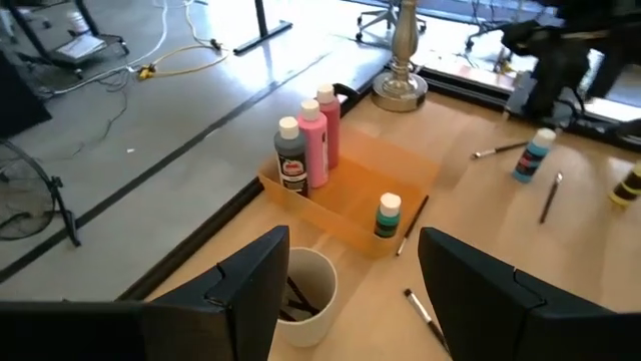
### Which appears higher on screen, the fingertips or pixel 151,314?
the fingertips

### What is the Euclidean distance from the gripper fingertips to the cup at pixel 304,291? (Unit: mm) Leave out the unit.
311

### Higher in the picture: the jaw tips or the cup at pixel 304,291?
the jaw tips

